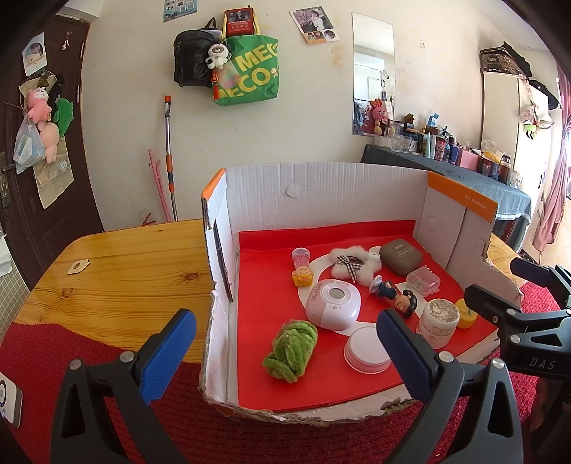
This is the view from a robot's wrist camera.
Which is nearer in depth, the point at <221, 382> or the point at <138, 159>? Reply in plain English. The point at <221, 382> is closest.
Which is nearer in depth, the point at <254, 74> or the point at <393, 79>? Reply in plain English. The point at <254, 74> is closest.
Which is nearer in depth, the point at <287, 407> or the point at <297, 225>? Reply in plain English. The point at <287, 407> is closest.
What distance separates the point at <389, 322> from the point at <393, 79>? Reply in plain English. About 1.505 m, straight-line.
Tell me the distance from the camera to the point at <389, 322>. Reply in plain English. Roughly 0.090 m from the viewpoint.
